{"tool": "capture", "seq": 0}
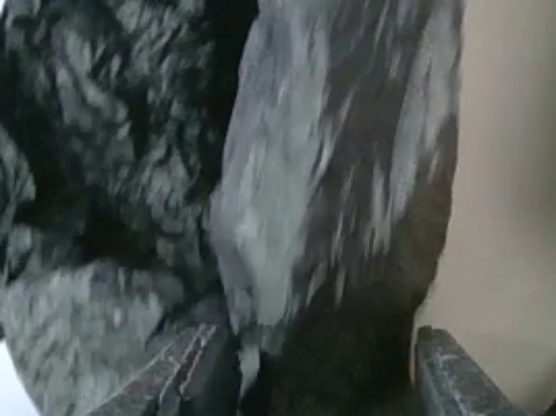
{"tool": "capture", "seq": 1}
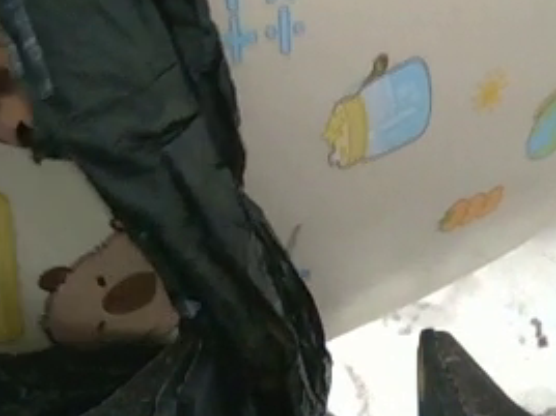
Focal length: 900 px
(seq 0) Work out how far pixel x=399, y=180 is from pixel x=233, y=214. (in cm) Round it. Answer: About 3cm, straight-line.
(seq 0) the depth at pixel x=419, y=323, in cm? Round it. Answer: About 15cm from the camera.
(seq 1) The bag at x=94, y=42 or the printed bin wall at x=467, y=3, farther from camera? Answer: That would be the printed bin wall.
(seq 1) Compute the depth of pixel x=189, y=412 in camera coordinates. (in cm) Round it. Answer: The camera is 11cm from pixel x=189, y=412.
